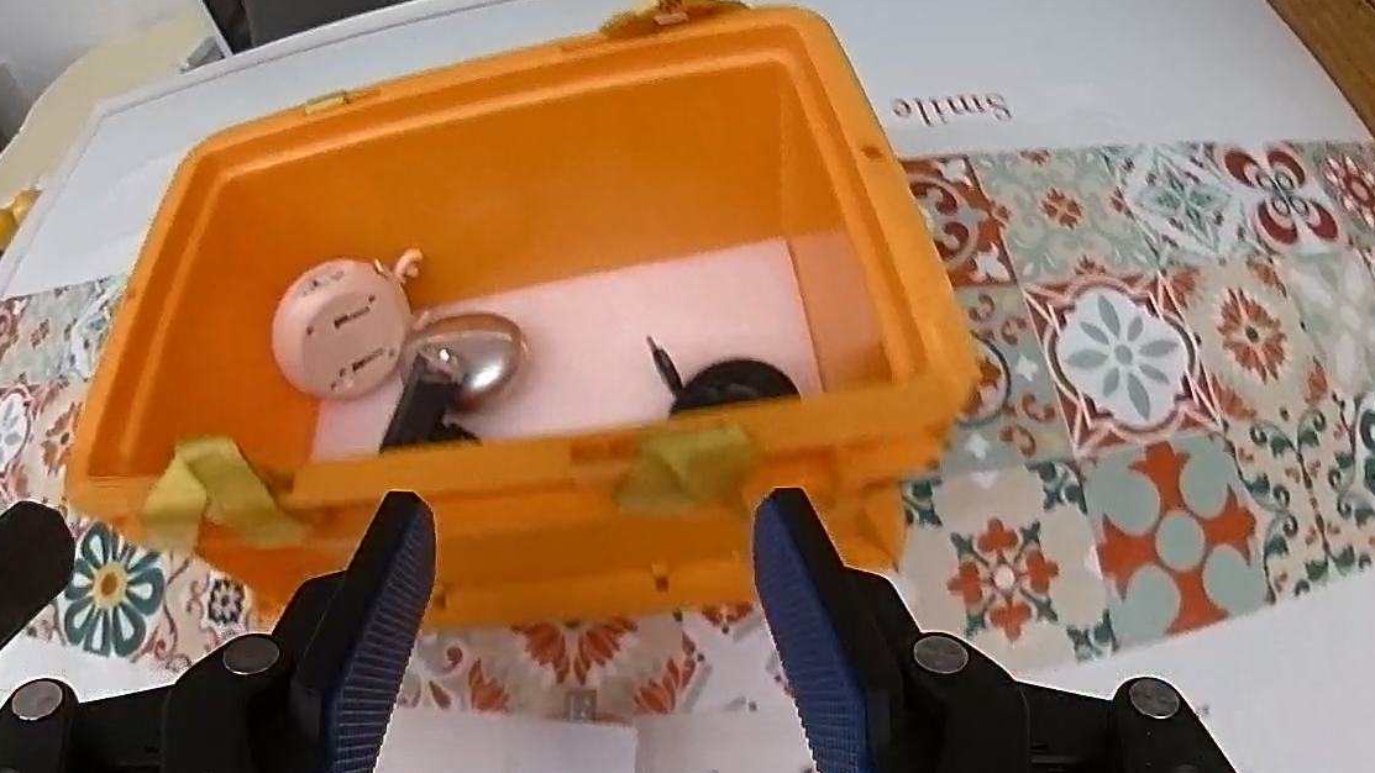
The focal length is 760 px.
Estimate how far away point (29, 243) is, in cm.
59.5
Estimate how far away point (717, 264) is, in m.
0.378
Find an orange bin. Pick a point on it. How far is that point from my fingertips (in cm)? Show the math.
Where the fingertips would meet: at (600, 525), depth ≈ 12.9 cm
Orange bin: at (729, 130), depth ≈ 32.0 cm
Ahead = object depth − fingertip depth = 32.0 − 12.9 = 19.1 cm
Right of the fingertips ≈ 5.8 cm
Down from the fingertips ≈ -11.7 cm
Distance = √(ahead² + right² + down²) = √(19.1² + 5.8² + (-11.7)²) = 23.1 cm
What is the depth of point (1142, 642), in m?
0.235
